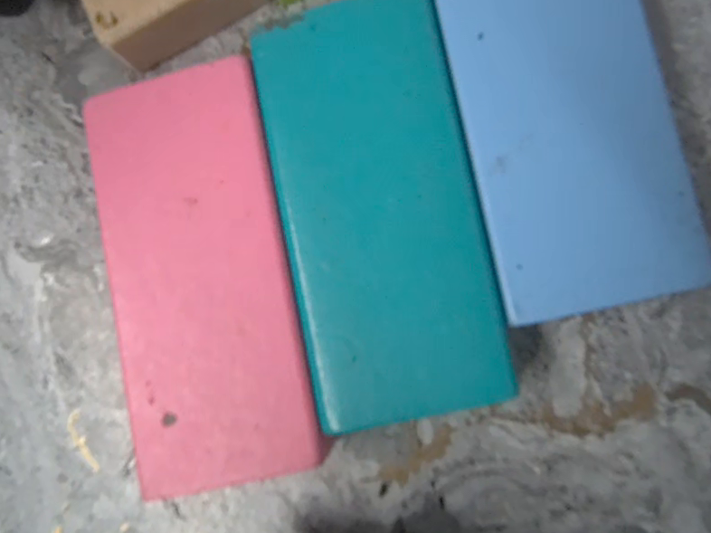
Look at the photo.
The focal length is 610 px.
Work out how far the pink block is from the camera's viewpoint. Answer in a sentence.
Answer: The pink block sits 9.2 cm from the camera.
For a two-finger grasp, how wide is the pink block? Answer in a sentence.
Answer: A gripper closing on the pink block needs an opening of about 2.8 cm.
